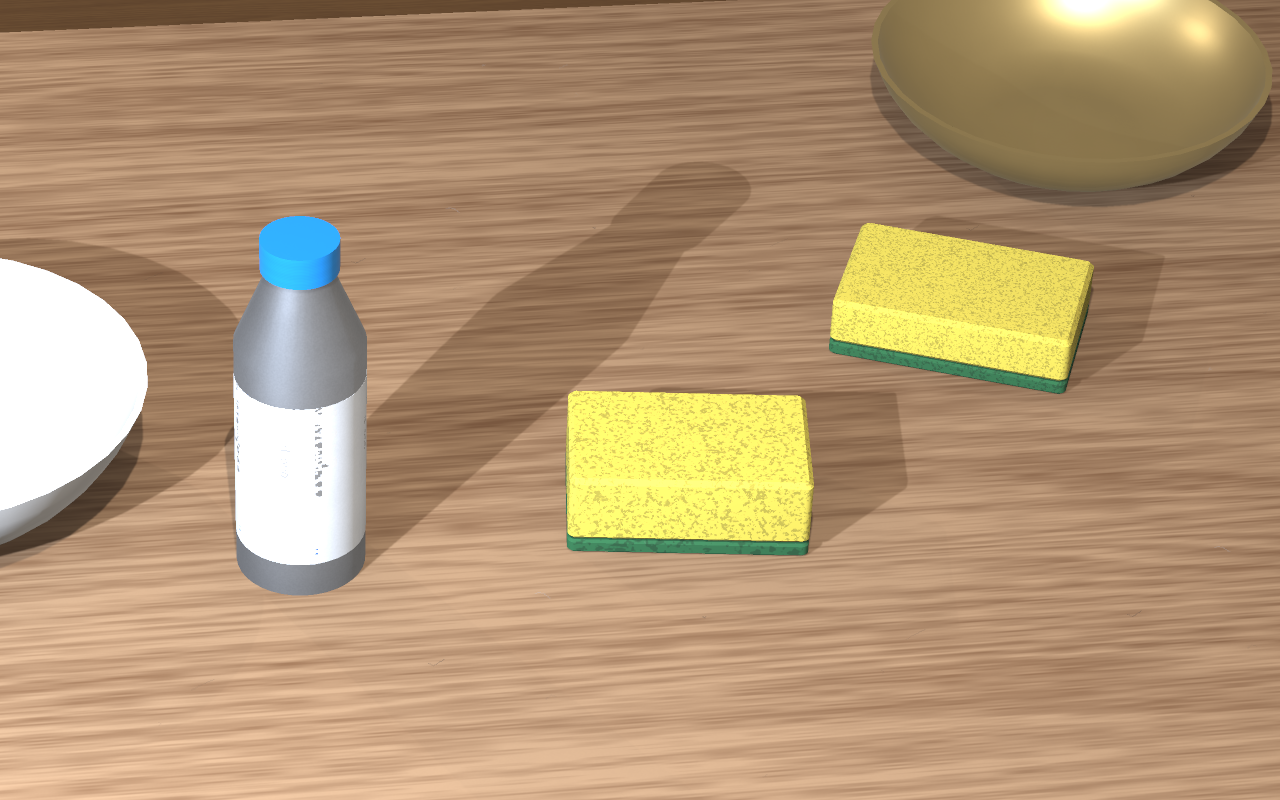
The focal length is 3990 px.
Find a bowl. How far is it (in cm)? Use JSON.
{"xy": [1074, 85], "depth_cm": 187.0}
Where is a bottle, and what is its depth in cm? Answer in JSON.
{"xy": [300, 417], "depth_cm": 149.2}
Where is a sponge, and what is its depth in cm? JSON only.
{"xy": [688, 473], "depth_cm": 155.8}
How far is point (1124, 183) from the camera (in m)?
1.763
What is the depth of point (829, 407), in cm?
165.9
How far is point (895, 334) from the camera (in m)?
1.676
